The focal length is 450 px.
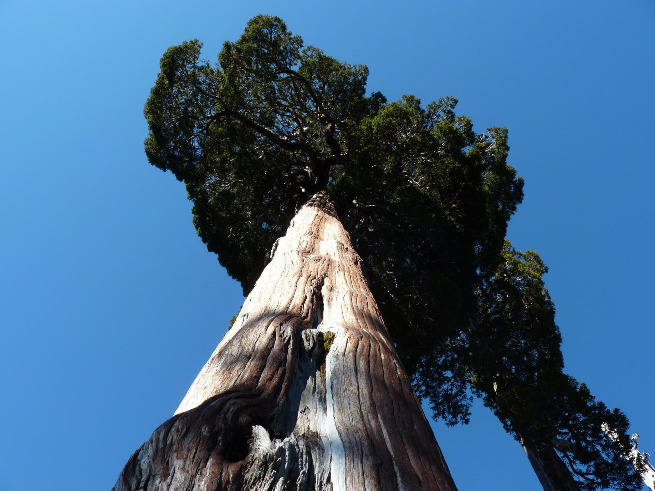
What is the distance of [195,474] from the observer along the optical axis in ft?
5.69

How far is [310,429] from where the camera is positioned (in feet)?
7.66

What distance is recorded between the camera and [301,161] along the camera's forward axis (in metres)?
11.4

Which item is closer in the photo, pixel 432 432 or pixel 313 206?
pixel 432 432

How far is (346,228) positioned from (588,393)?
6764 millimetres

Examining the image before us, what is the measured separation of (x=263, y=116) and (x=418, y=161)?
4247 millimetres

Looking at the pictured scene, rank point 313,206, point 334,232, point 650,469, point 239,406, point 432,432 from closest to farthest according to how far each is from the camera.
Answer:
point 239,406
point 432,432
point 334,232
point 313,206
point 650,469

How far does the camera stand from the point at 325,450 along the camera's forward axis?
2.09 m

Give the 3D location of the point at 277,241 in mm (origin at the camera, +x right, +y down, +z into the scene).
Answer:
(-716, -56, 6449)

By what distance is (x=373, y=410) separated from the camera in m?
2.41

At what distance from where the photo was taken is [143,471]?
1.79m

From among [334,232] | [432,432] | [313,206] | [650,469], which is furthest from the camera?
[650,469]

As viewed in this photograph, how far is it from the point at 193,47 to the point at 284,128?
2841mm

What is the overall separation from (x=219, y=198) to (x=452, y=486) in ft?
30.5

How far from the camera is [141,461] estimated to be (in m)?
1.84

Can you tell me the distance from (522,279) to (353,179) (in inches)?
267

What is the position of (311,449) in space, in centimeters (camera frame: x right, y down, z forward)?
(-7, 94, 208)

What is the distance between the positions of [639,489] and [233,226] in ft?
33.0

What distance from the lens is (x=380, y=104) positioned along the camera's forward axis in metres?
11.3

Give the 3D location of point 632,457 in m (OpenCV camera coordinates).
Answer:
(6.27, 4.37, 9.26)

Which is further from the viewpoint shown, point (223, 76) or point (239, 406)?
point (223, 76)

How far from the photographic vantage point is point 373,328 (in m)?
3.69
